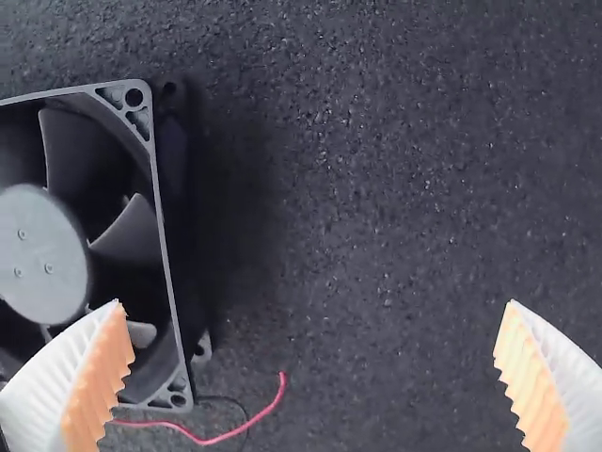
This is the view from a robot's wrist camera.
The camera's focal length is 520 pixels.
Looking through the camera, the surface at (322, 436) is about 18cm away.
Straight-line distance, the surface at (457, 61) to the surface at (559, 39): 4cm.
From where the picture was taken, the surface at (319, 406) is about 17cm away.
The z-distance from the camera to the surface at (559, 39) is 13cm.
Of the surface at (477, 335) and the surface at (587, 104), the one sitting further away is the surface at (477, 335).
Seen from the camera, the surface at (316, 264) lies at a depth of 16cm.
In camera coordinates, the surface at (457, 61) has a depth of 14cm.
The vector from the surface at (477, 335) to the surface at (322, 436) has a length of 7cm.
